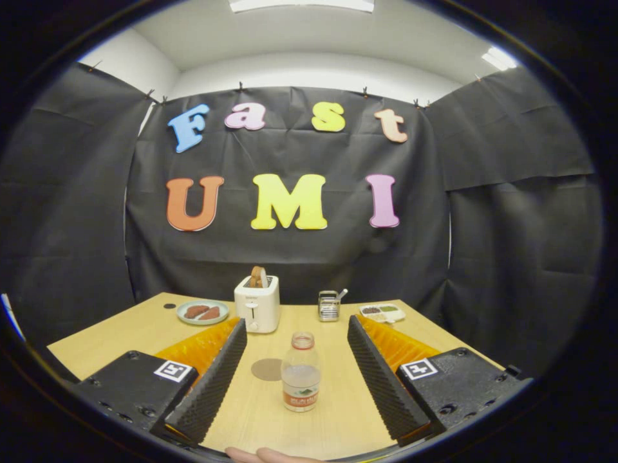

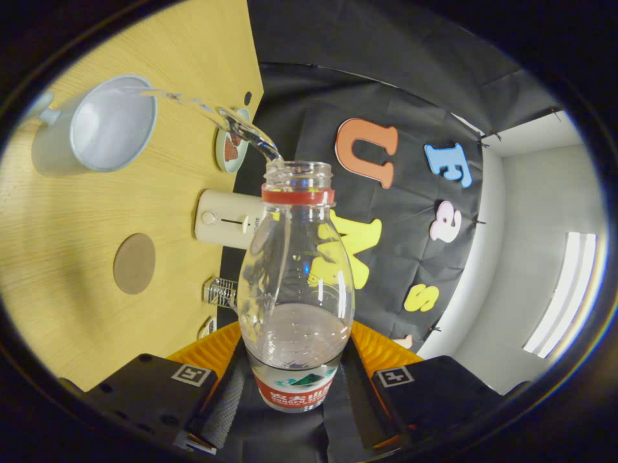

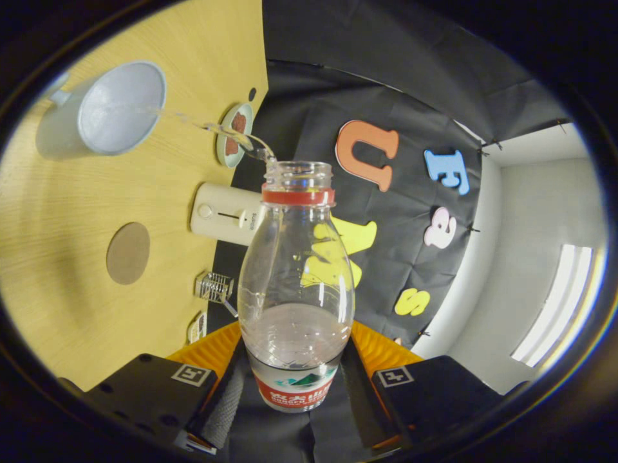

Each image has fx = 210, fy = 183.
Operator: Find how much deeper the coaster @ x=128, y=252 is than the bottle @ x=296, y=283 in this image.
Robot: 12.4 centimetres more distance.
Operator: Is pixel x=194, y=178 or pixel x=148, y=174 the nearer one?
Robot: It's pixel x=148, y=174.
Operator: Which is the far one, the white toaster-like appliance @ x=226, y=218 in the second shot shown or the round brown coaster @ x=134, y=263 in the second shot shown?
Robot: The white toaster-like appliance lies farther out.
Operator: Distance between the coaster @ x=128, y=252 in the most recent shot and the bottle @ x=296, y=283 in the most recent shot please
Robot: About 27.3 centimetres, straight-line.
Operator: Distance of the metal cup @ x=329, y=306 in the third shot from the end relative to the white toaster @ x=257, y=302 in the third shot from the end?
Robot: My estimate is 26.0 centimetres.
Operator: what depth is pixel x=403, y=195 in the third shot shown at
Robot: It's roughly 92.3 centimetres from the lens.
